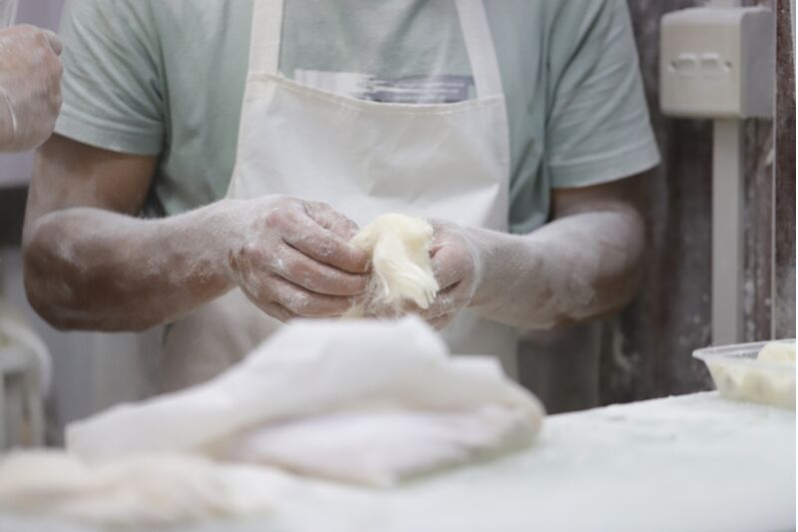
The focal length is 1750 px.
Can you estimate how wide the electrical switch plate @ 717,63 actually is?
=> Approximately 0.14m
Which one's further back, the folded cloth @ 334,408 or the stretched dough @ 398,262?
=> The stretched dough
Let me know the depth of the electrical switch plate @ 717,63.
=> Approximately 2.11m
